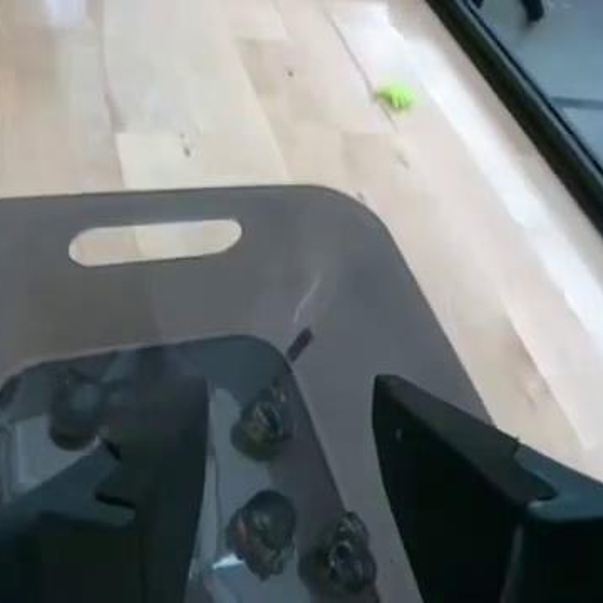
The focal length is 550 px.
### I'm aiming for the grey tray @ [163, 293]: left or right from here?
Aligning the TCP with the grey tray @ [163, 293] requires a shift to the left.

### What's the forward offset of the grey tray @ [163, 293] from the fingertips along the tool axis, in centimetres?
The axial distance from the jaws to the grey tray @ [163, 293] is 9.1 cm.

